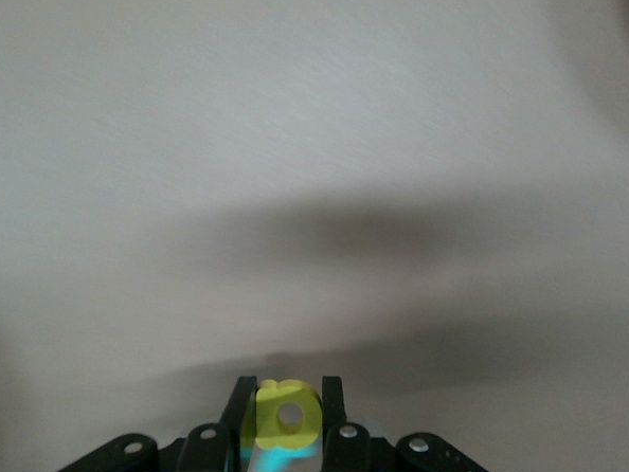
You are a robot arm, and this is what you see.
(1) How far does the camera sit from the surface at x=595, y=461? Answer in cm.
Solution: 18.1 cm
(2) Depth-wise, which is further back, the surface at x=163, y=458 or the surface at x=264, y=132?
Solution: The surface at x=264, y=132
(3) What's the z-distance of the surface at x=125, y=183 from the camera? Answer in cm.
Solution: 17.8 cm
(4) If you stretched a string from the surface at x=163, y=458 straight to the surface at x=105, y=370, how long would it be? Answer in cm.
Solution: 9.9 cm
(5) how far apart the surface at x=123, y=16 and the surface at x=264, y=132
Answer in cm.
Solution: 7.4 cm
